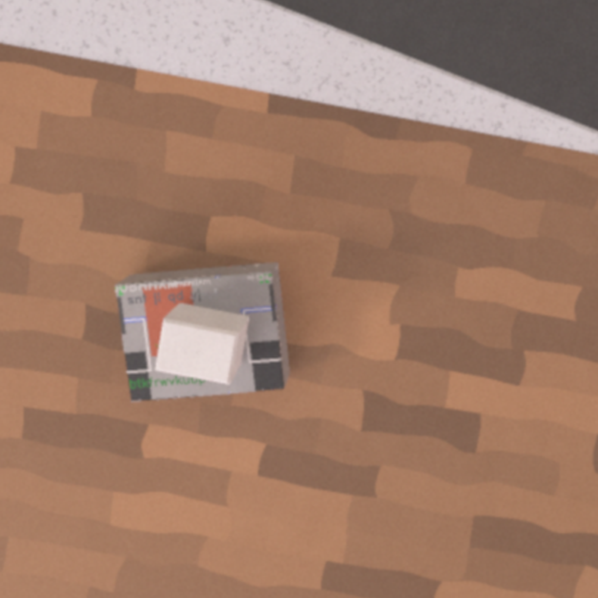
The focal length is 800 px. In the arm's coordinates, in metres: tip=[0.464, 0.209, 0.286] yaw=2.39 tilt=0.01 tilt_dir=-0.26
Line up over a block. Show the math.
Block: at (202, 343)
Going straight down, the gripper lands at: (356, 245)
Offset right in the picture ~ -0.073 m
Offset up in the picture ~ -0.038 m
Picture right, in the arm's axes = (cos(yaw), sin(yaw)) = (cos(2.39), sin(2.39)) = (-0.731, 0.683)
Picture up, in the arm's axes = (-sin(yaw), cos(yaw)) = (-0.683, -0.731)
Move = offset right * picture right + offset up * picture up = -0.073 * (-0.731, 0.683) + (-0.038) * (-0.683, -0.731) = (0.079, -0.022) m
Goal = tip + move = (0.464, 0.209) + (0.079, -0.022) = (0.543, 0.187) m
Length of the move = sqrt(0.079**2 + (-0.022)**2) = 0.082 m
Already lined up (within 0.02 m)? 0.082 >= 0.02, so no
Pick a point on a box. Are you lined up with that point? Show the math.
Box: at (209, 292)
Going straight down, the gripper lands at: (356, 245)
Offset right in the picture ~ -0.076 m
Offset up in the picture ~ -0.020 m
Picture right, in the arm's axes = (cos(yaw), sin(yaw)) = (cos(2.39), sin(2.39)) = (-0.731, 0.683)
Picture up, in the arm's axes = (-sin(yaw), cos(yaw)) = (-0.683, -0.731)
Move = offset right * picture right + offset up * picture up = -0.076 * (-0.731, 0.683) + (-0.020) * (-0.683, -0.731) = (0.069, -0.037) m
Goal = tip + move = (0.464, 0.209) + (0.069, -0.037) = (0.533, 0.172) m
Length of the move = sqrt(0.069**2 + (-0.037)**2) = 0.078 m
Lined up (within 0.02 m)? 0.078 >= 0.02, so no
